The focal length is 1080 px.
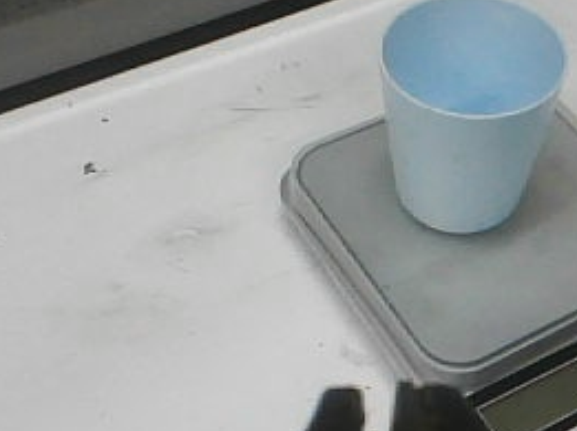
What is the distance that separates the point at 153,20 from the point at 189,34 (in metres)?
0.026

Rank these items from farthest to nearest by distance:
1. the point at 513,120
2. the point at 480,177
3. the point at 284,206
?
the point at 284,206 → the point at 480,177 → the point at 513,120

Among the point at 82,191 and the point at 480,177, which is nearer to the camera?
the point at 480,177

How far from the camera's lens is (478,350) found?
16.90 inches

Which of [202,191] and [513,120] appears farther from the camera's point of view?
[202,191]

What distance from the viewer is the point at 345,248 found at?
0.466 meters

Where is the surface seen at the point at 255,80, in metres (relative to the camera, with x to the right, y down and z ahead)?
(-0.018, -0.073, 0.596)

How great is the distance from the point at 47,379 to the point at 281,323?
102 millimetres

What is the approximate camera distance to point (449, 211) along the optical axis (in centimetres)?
45.2

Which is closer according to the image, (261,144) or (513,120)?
(513,120)

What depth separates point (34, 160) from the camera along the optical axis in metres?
0.562

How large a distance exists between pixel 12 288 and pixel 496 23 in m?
0.247

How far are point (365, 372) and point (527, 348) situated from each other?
7.4 cm

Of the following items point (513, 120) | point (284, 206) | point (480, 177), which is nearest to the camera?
point (513, 120)

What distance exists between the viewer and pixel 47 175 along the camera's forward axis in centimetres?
55.3

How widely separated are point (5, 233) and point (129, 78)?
0.118 m

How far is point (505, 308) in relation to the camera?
0.442 meters

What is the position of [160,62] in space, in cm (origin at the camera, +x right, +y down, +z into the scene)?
(-7.0, -8.4, 60.8)

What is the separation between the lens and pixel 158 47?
2.016 ft

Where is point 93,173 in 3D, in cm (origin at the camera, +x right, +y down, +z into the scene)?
(-9.6, -2.1, 55.3)

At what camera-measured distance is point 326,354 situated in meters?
0.474

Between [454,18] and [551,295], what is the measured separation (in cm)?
12.2

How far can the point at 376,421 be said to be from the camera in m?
0.452
